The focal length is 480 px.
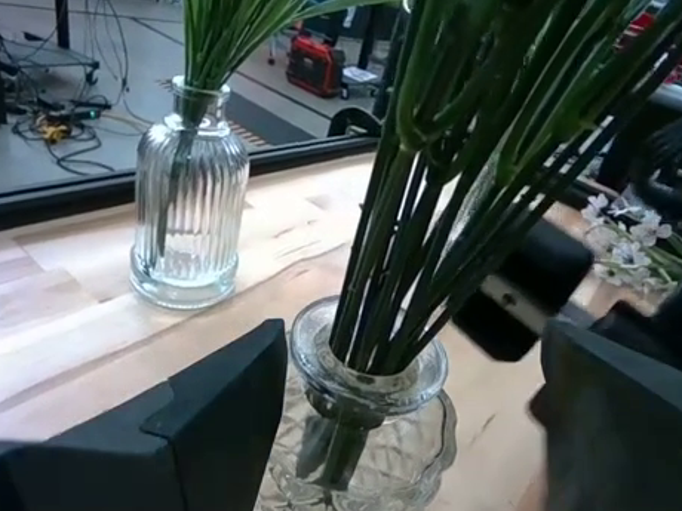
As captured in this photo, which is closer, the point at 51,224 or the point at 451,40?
the point at 451,40

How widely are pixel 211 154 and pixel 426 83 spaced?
201 mm

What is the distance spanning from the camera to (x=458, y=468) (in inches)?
9.50

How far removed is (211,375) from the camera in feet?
0.256

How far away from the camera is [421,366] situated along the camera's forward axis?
0.128m

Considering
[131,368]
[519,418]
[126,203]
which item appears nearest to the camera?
[131,368]

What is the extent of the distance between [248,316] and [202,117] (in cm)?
12.1

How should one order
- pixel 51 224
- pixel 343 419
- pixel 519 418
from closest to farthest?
pixel 343 419
pixel 519 418
pixel 51 224

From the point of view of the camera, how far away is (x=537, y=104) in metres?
0.089

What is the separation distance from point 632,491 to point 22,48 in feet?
12.002

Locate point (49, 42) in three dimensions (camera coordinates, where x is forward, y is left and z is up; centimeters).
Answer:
(309.2, 180.9, 132.9)

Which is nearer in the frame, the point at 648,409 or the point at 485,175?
the point at 648,409

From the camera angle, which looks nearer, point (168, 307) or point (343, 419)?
point (343, 419)

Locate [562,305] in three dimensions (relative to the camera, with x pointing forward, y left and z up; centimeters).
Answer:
(17.3, -8.2, -1.9)

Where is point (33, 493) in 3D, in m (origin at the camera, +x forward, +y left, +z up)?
(0.039, 0.024, -0.019)

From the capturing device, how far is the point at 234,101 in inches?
133.54

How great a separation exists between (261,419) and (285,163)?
1.447 feet

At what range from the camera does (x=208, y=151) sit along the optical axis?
10.52 inches

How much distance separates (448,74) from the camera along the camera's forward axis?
8.7cm

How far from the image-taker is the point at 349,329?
12.1 centimetres

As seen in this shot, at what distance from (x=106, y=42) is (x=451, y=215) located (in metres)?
4.111

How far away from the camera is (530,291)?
17.6cm
